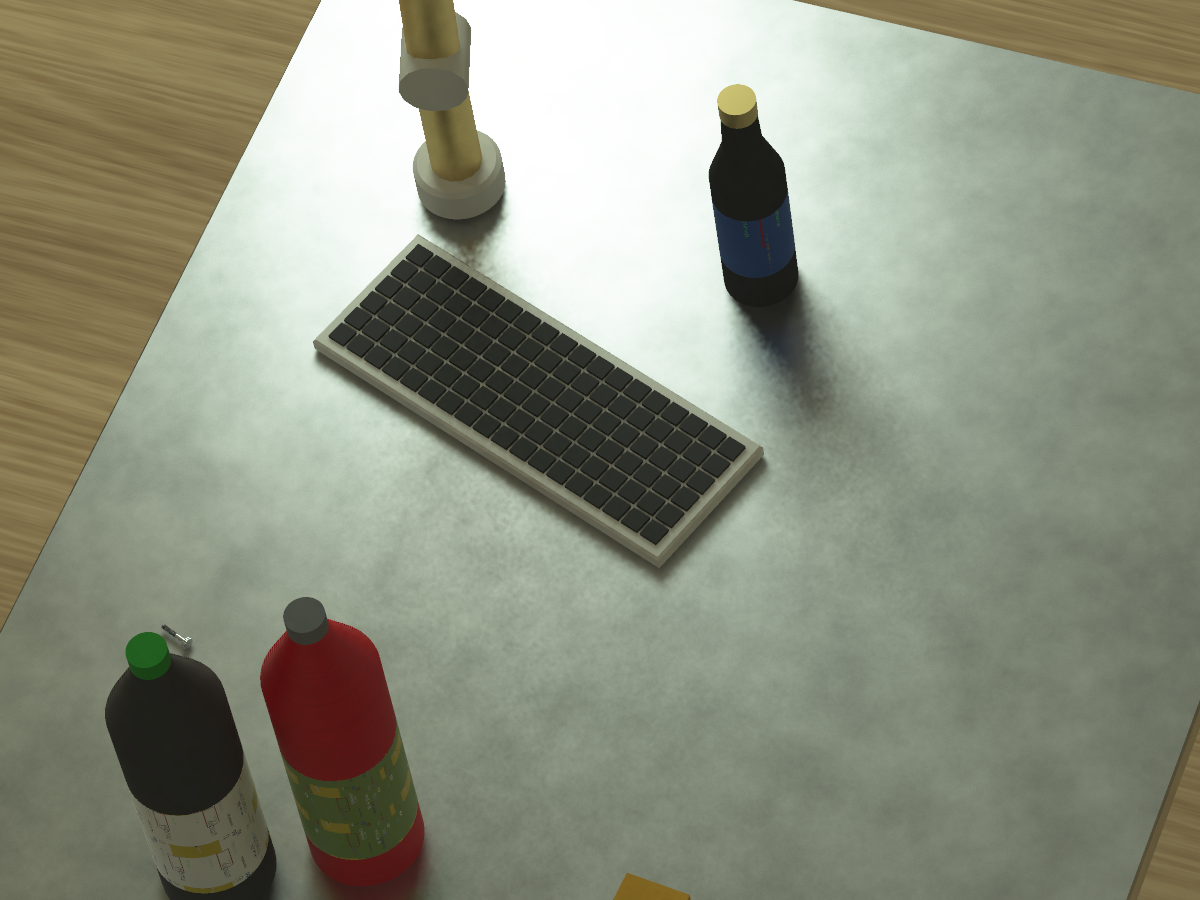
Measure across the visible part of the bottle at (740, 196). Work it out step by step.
Actual size ≈ 5.8 cm
Edges: (712, 200), (787, 190)
Apparent size = sqrt((787 - 712)^2 + (200 - 190)^2) = 76 px
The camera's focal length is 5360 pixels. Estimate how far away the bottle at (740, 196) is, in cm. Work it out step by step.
Distance = focal length * actual size / apparent size = 5360 * 5.8 / 76 = 409.1 cm
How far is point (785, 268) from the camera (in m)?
4.245
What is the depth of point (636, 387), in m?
4.220
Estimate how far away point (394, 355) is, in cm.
426.6
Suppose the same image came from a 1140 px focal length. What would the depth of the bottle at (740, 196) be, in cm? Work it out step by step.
Distance = focal length * actual size / apparent size = 1140 * 5.8 / 76 = 87.0 cm
